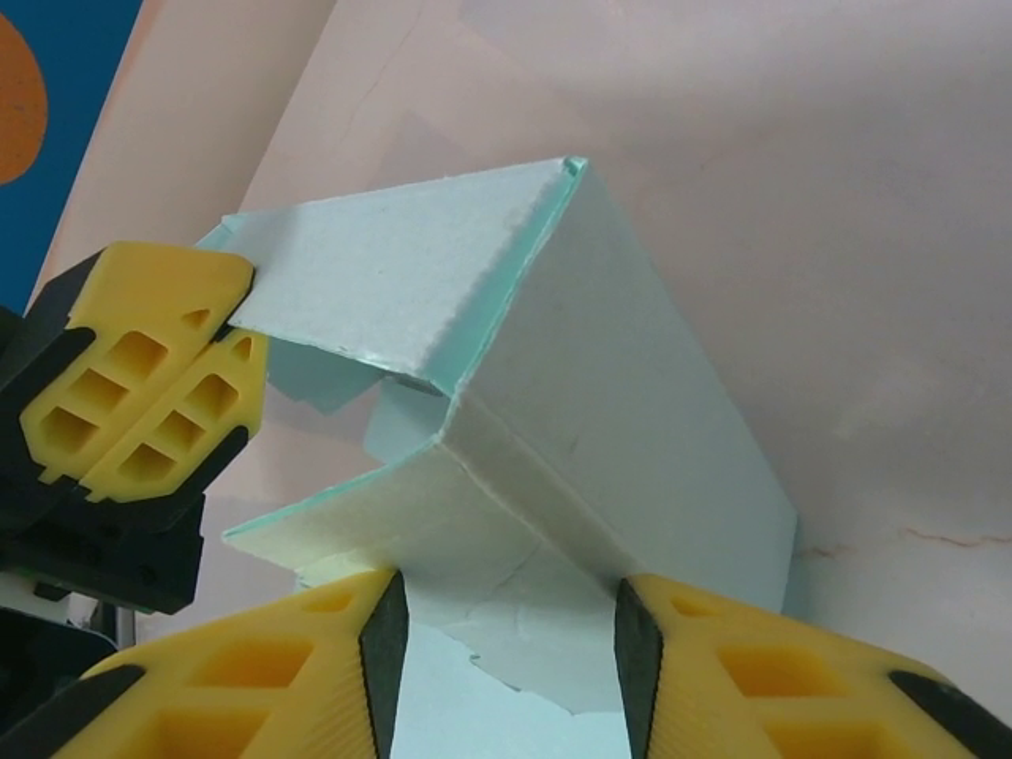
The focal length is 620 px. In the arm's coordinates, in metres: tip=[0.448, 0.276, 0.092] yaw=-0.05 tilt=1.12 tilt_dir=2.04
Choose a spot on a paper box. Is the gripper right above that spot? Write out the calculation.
Paper box: pixel (566, 449)
Spot straight below the gripper: (511, 601)
Gap right in the image ≈ 0.020 m
Gap up in the image ≈ 0.017 m
Image right, in the arm's axes = (cos(yaw), sin(yaw)) = (cos(-0.05), sin(-0.05)) = (0.999, -0.050)
Image up, in the arm's axes = (-sin(yaw), cos(yaw)) = (0.050, 0.999)
Move = gap right × image right + gap up × image up = 0.020 × (0.999, -0.050) + 0.017 × (0.050, 0.999) = (0.021, 0.016) m
Target = tip + move = (0.448, 0.276) + (0.021, 0.016) = (0.469, 0.292) m
Distance to move = √(0.021² + 0.016²) = 0.026 m
Lined up (within 0.02 m)? 0.026 ≥ 0.02, so no
